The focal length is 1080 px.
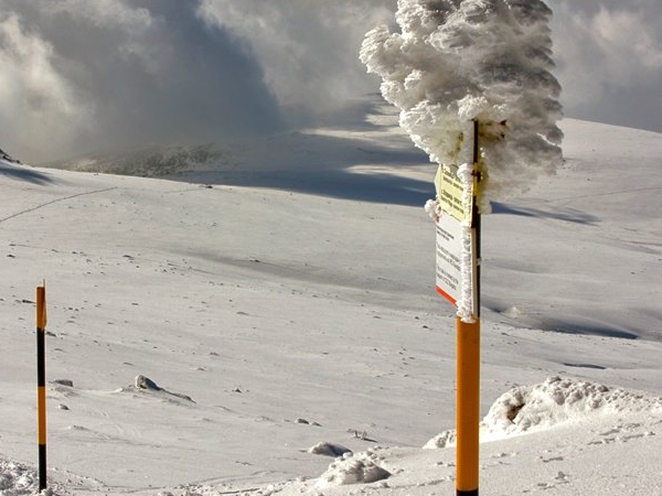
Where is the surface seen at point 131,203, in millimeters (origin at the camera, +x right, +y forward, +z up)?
(-9468, 50840, 2121)

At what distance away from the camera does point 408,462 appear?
8747 millimetres

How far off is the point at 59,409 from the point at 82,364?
602 centimetres

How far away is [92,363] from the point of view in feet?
72.7

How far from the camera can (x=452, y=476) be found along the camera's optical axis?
24.8 ft

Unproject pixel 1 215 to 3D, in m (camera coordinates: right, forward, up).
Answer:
(-14.43, 46.38, 1.42)

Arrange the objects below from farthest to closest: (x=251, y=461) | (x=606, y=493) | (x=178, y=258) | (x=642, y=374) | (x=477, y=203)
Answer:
(x=178, y=258)
(x=642, y=374)
(x=251, y=461)
(x=606, y=493)
(x=477, y=203)

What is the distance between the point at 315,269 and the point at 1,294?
14234 millimetres

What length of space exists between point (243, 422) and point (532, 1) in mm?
12774

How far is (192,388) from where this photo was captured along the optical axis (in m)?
20.8

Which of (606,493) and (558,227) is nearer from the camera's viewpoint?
(606,493)

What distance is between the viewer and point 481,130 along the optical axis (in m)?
4.80

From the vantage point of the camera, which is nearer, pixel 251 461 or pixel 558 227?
pixel 251 461

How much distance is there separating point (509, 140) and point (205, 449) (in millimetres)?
9939

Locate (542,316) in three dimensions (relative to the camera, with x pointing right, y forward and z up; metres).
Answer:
(7.16, 37.79, -2.34)

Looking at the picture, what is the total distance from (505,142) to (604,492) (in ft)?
8.44

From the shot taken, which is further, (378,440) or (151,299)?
(151,299)

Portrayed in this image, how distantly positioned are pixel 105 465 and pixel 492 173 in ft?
28.1

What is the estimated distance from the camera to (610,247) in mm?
53243

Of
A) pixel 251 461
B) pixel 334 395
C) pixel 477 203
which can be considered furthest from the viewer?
pixel 334 395

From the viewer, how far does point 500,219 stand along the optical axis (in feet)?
193

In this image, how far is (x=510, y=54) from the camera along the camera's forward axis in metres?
4.87

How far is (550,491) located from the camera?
6.65 m
